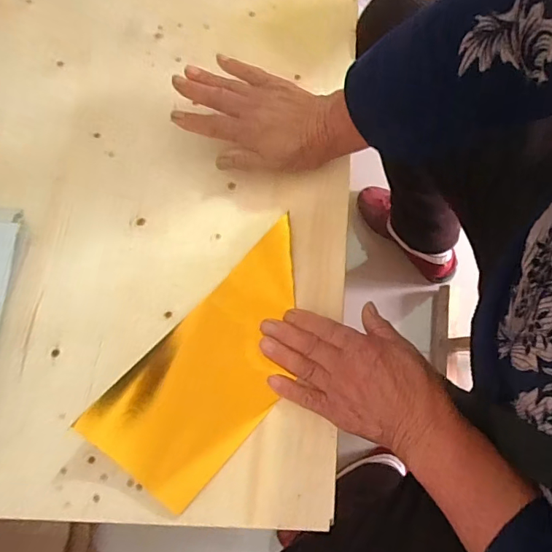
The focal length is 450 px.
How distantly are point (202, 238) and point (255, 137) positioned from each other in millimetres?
107

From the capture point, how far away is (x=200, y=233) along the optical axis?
45.1cm

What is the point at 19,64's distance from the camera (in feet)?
1.807

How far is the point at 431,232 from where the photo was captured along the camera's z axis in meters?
0.668

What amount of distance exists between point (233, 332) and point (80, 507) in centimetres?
18.0

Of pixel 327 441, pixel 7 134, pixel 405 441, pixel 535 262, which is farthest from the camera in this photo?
pixel 7 134

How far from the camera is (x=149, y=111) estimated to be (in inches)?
19.85

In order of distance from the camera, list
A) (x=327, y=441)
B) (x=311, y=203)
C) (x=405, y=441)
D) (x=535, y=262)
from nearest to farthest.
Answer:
(x=535, y=262)
(x=405, y=441)
(x=327, y=441)
(x=311, y=203)

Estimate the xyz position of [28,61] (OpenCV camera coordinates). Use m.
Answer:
(-0.257, -0.231, 0.551)

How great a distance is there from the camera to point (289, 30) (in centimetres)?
50.1

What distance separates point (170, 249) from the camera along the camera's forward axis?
0.452m

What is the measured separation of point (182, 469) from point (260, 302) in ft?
0.484

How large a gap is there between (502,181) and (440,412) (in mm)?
244

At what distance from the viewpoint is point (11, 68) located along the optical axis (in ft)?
1.806

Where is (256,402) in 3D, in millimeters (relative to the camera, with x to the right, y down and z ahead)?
(-12, 109, 394)

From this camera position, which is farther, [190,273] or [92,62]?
[92,62]

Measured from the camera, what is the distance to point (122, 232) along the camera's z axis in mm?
465

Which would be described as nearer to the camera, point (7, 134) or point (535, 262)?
point (535, 262)

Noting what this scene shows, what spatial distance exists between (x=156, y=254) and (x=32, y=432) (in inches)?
7.04

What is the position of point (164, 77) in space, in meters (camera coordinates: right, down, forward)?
(-0.112, -0.213, 0.519)

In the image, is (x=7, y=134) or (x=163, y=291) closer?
(x=163, y=291)

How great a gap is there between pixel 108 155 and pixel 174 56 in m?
0.134

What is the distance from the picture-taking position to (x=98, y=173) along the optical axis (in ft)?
1.608
